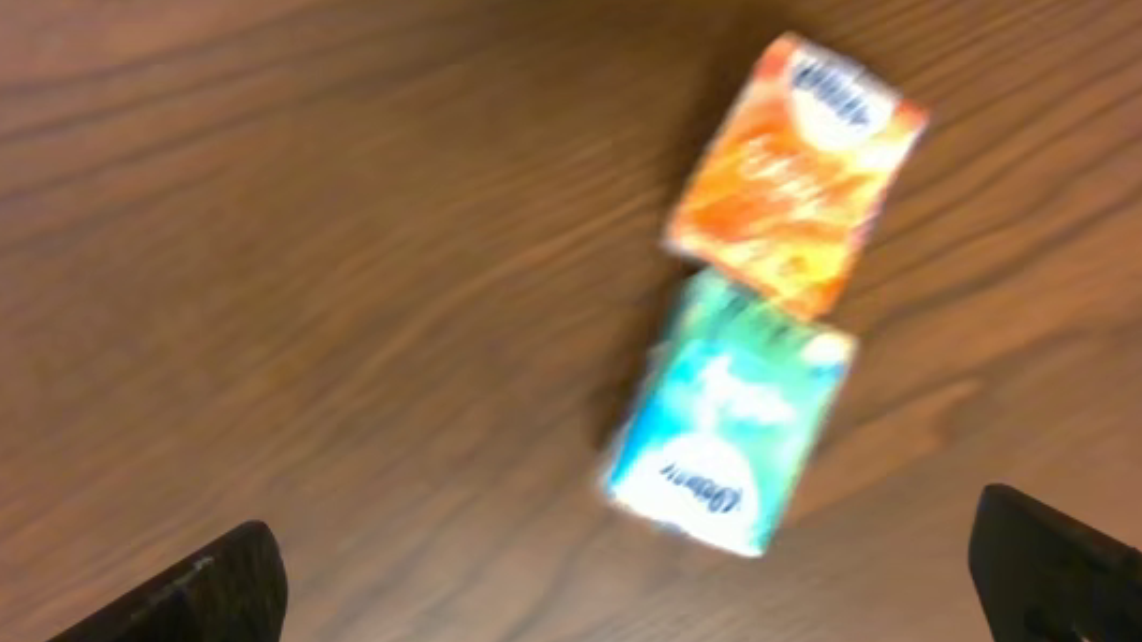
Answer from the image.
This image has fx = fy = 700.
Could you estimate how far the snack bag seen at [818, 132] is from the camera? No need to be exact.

approximately 21 centimetres

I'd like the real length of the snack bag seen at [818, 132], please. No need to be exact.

approximately 7 centimetres

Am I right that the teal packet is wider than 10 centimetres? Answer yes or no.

no

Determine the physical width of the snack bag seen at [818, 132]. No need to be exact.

approximately 5 centimetres

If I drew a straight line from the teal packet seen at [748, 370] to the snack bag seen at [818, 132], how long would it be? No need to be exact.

approximately 7 centimetres

